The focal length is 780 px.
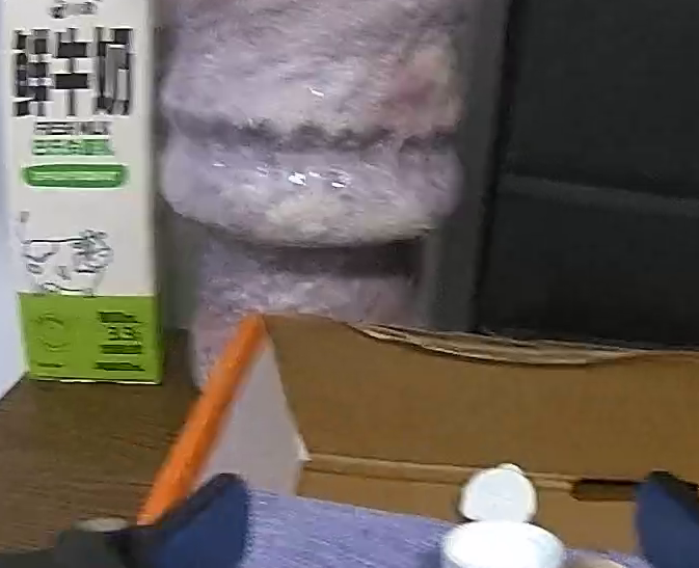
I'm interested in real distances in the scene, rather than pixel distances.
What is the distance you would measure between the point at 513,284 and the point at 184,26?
0.553 ft

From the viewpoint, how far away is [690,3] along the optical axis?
26.2 centimetres

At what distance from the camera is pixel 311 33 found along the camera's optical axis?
27.2cm

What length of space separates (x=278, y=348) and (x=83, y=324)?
121 millimetres

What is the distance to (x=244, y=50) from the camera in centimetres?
28.0

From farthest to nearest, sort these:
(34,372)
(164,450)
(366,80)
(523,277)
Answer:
1. (34,372)
2. (164,450)
3. (523,277)
4. (366,80)

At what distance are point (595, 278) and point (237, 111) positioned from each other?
0.155 metres

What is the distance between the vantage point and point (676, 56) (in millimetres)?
269

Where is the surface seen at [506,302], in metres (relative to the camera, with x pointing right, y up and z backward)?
(0.063, -0.007, -0.307)

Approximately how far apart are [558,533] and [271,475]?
11.4 centimetres

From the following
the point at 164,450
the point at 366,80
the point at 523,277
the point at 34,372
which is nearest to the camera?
the point at 366,80

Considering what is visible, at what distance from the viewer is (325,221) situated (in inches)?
11.62

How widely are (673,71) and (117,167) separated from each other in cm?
23.9

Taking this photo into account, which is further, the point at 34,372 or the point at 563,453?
the point at 34,372

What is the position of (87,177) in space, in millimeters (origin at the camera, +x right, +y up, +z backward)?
(-120, 48, -338)

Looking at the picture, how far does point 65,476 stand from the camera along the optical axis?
30.9 cm

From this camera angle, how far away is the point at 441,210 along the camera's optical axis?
31.7 cm

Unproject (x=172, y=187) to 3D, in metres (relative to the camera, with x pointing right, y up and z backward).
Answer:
(-0.074, 0.040, -0.316)

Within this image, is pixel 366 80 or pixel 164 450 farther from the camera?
pixel 164 450

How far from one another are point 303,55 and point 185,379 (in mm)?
184

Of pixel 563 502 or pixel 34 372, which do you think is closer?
pixel 563 502

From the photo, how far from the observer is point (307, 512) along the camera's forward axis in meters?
0.216

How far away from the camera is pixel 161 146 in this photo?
0.339 m
